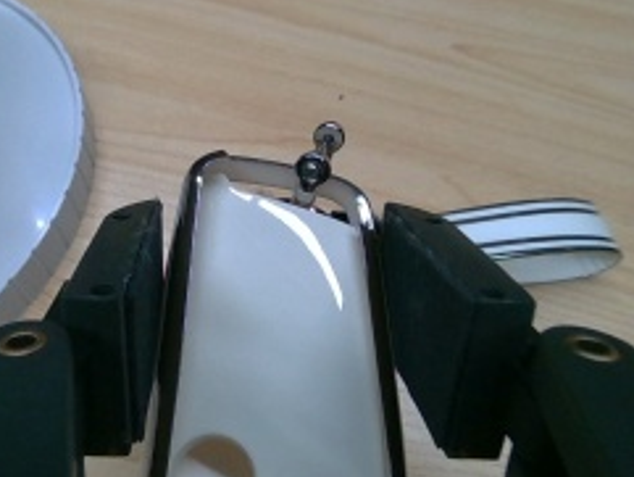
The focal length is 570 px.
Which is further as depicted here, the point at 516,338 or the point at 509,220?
the point at 509,220

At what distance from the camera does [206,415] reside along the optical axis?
7.8 cm

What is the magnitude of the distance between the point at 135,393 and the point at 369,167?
132mm

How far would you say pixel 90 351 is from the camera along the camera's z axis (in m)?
0.070

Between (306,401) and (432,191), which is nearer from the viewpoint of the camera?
(306,401)

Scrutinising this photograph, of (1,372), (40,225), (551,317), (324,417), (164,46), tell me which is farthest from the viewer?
(164,46)

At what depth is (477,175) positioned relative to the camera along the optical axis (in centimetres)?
19.7

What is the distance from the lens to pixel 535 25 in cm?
23.7

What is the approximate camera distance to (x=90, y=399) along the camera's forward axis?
0.234ft

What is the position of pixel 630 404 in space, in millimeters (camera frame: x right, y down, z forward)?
(32, 17, 65)

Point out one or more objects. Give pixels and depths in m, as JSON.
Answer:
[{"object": "flat white tag", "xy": [274, 375], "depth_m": 0.082}]

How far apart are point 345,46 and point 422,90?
1.32 inches

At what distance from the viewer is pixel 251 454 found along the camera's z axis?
77 mm

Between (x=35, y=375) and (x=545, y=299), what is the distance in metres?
0.153

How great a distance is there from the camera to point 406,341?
9.4 cm

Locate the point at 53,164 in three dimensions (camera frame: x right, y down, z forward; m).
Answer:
(-0.078, -0.022, 0.161)

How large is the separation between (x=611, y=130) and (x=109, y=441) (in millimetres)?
201

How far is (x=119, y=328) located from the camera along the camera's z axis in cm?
7.0
